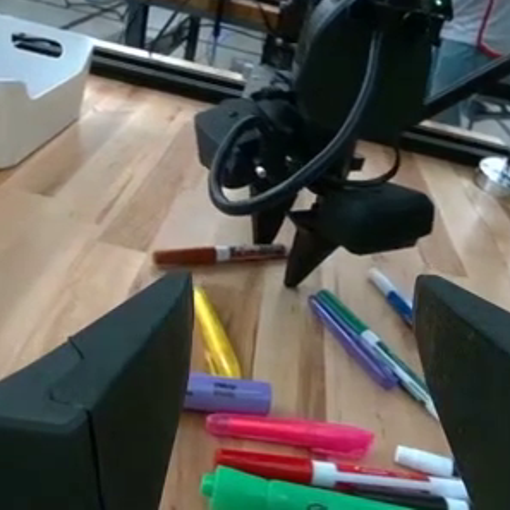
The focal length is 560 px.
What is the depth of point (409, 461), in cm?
28.7
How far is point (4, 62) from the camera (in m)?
0.601
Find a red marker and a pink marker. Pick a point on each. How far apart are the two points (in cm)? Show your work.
Red marker: pixel (351, 478), depth ≈ 26.5 cm
Pink marker: pixel (339, 440), depth ≈ 28.5 cm
Offset in the image plane ≈ 1.0 cm
Depth offset = 28.5 - 26.5 = 2.0 cm
Straight-line distance = sqrt(offset in the image plane^2 + depth offset^2) = sqrt(1.0^2 + 2.0^2) = 2.2 cm
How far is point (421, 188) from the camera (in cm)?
65.0
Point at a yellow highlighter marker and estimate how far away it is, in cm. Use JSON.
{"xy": [224, 366], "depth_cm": 31.5}
